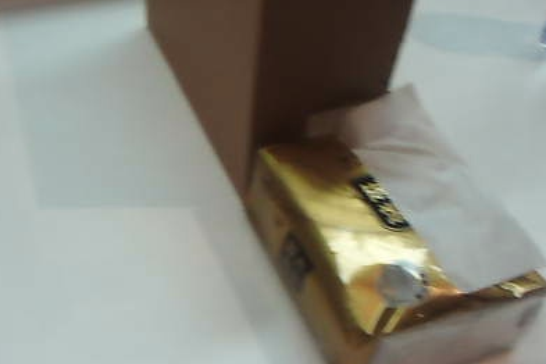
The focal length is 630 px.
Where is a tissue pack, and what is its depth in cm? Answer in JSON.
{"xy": [389, 317], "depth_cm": 28.2}
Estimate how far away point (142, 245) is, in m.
0.380
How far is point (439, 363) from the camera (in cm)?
31.5
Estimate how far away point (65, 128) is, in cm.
45.8
